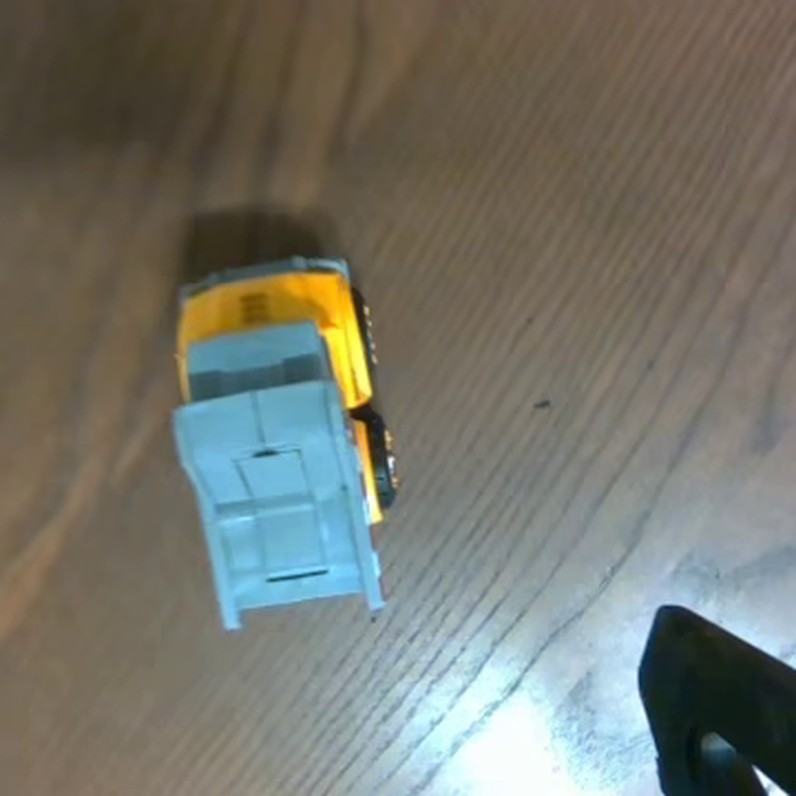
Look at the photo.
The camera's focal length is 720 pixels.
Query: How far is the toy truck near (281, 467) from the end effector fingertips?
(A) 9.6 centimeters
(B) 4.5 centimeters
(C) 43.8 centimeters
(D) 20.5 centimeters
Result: (A) 9.6 centimeters
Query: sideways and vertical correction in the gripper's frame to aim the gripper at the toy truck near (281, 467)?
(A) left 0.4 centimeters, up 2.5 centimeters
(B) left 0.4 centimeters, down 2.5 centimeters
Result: (B) left 0.4 centimeters, down 2.5 centimeters
